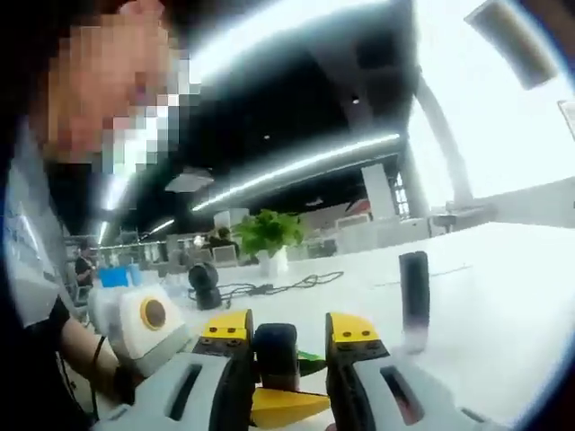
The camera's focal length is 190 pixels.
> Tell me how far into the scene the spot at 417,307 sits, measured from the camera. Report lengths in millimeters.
That's 159 millimeters.
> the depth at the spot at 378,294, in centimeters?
About 37.8 centimeters.
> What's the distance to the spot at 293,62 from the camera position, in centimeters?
151.8 centimeters, roughly.
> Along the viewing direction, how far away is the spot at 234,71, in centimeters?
147.6 centimeters.
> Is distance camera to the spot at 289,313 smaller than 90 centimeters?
yes
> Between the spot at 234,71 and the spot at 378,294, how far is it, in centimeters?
Estimated: 223.3 centimeters.
